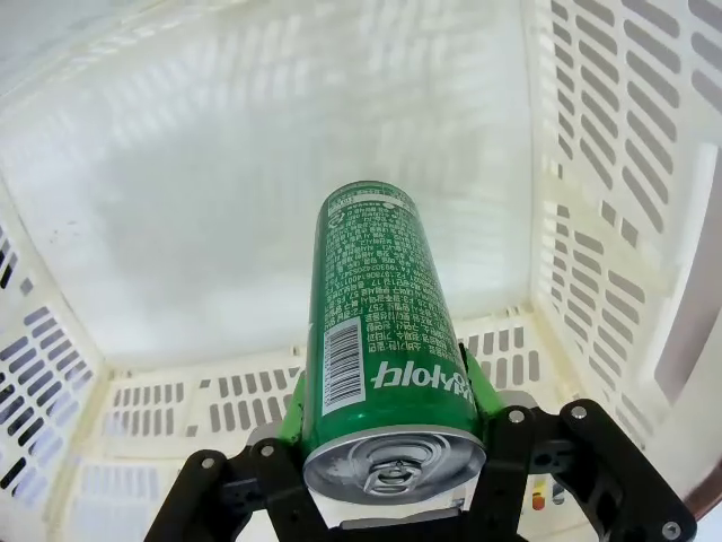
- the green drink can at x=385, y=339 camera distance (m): 0.116
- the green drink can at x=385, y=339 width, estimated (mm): 48
